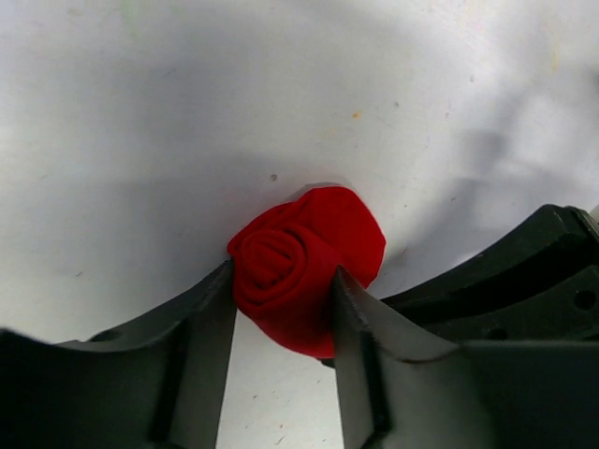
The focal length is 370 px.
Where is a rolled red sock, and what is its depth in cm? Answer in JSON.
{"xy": [303, 253], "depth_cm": 13.6}
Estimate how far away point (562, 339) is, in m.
0.128
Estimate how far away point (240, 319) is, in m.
0.169
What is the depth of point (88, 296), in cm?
12.6
